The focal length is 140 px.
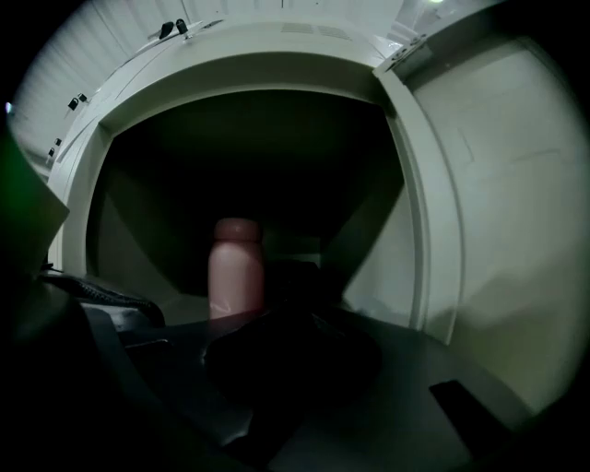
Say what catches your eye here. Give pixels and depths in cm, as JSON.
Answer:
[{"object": "pink bottle", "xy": [236, 267], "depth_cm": 14.5}]

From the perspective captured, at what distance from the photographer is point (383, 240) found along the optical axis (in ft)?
0.450

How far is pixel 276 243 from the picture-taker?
450mm

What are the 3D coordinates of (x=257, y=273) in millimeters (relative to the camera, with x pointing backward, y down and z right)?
(-160, 47, -47)

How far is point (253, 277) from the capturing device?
0.156 m

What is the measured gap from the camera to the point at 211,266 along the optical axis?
0.146m

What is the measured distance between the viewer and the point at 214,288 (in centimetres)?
14.1

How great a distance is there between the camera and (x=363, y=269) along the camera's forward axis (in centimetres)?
17.8

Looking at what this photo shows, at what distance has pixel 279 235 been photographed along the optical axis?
44.8 centimetres

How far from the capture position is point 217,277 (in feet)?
0.465
